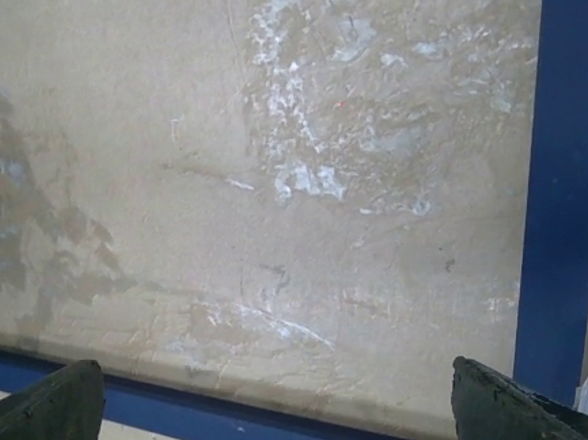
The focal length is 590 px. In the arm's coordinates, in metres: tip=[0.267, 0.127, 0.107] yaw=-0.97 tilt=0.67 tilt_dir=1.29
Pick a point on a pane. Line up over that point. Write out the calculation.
Pane: at (230, 109)
Spot straight below the gripper: (384, 273)
Offset right in the image ≈ -0.065 m
Offset up in the image ≈ 0.059 m
Image right, in the arm's axes = (cos(yaw), sin(yaw)) = (cos(-0.97), sin(-0.97)) = (0.565, -0.825)
Image up, in the arm's axes = (-sin(yaw), cos(yaw)) = (0.825, 0.565)
Move = offset right · image right + offset up · image up = -0.065 · (0.565, -0.825) + 0.059 · (0.825, 0.565) = (0.012, 0.087) m
Goal = tip + move = (0.267, 0.127) + (0.012, 0.087) = (0.279, 0.214) m
Length of the move = √(0.012² + 0.087²) = 0.088 m
Lined up before the move (within 0.02 m)? 0.088 ≥ 0.02, so no
